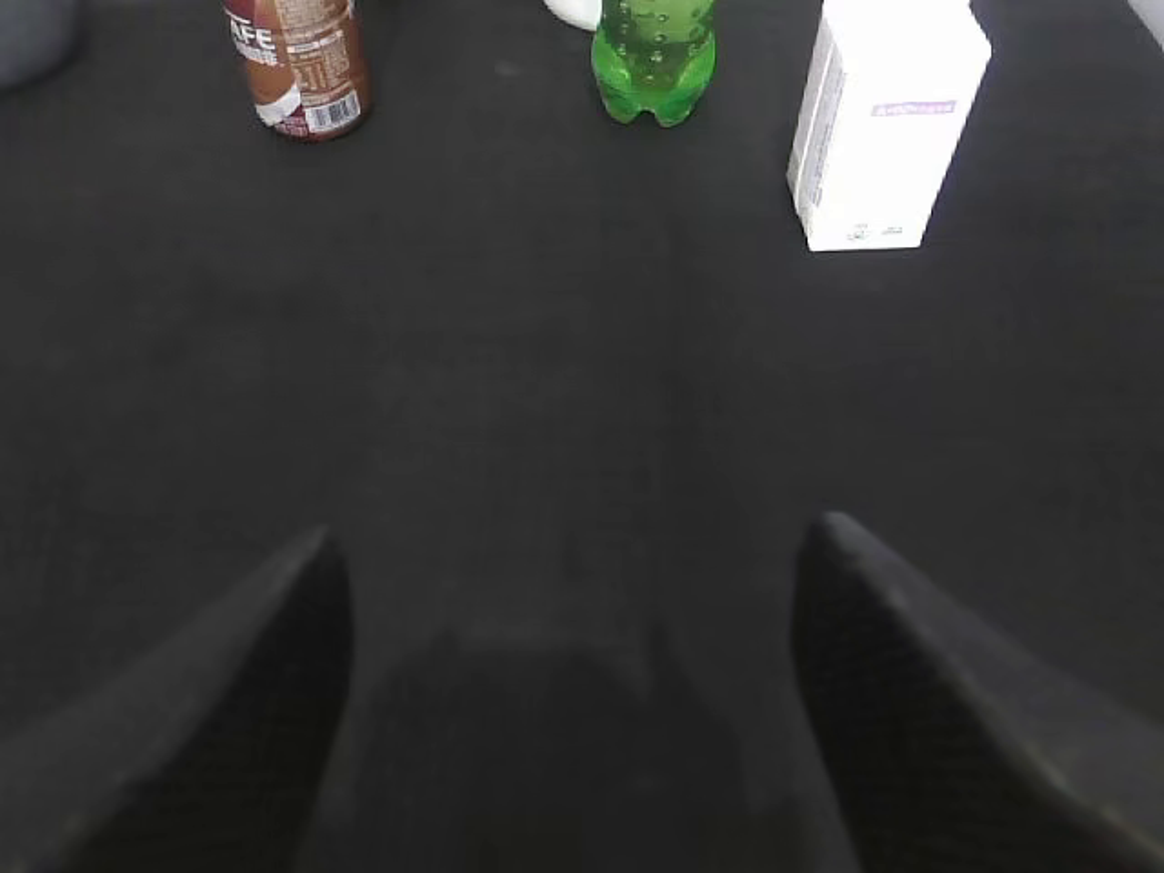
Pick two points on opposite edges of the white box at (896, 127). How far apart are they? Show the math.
Real span: about 6.3 cm
Opposite edges: (801, 106), (960, 141)
Span in pixels = sqrt((960 - 801)^2 + (141 - 106)^2) = 163 px
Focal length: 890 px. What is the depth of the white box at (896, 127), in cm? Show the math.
Distance from the camera = focal length * real span / span in pixels = 890 * 6.3 / 163 = 34.4 cm
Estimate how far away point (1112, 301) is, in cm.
35.0
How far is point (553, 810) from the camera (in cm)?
24.7
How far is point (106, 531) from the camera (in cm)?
30.2
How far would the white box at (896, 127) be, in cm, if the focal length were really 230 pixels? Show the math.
Distance from the camera = focal length * real span / span in pixels = 230 * 6.3 / 163 = 8.9 cm
